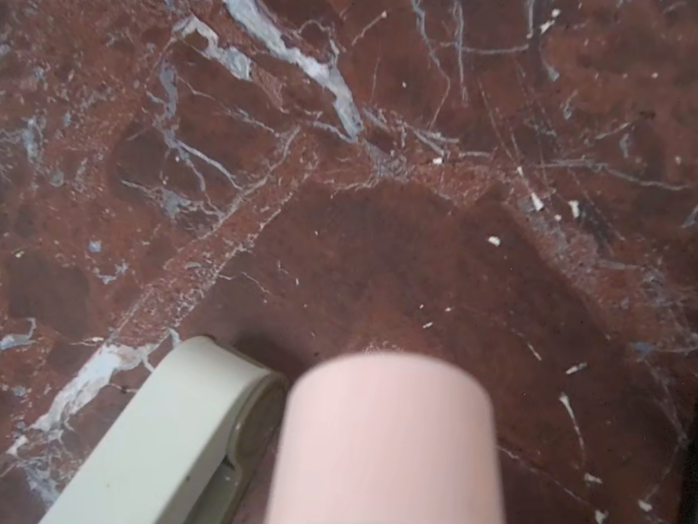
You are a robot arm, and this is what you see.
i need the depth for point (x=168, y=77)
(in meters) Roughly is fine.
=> 0.20
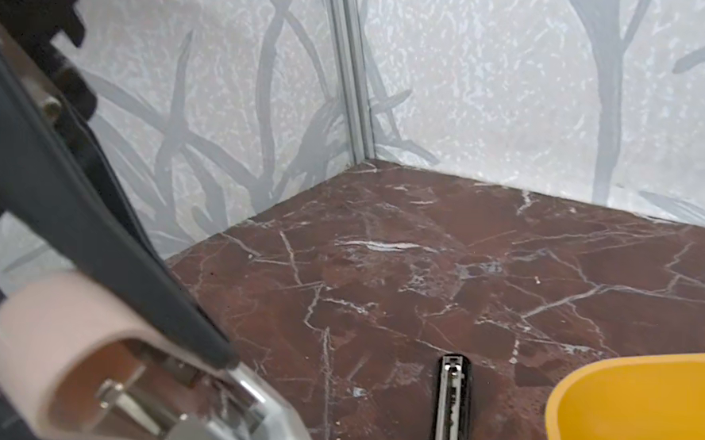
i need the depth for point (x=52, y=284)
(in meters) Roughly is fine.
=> 0.08
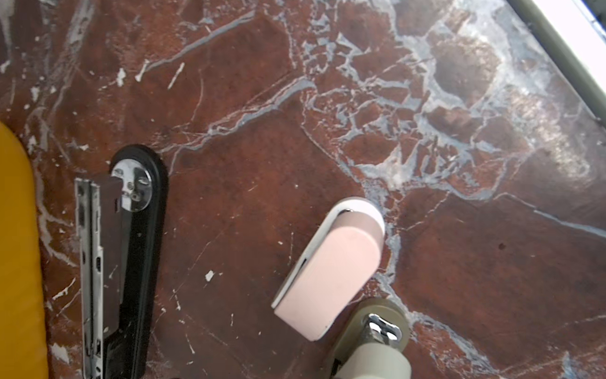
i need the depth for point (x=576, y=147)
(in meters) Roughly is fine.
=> 0.14
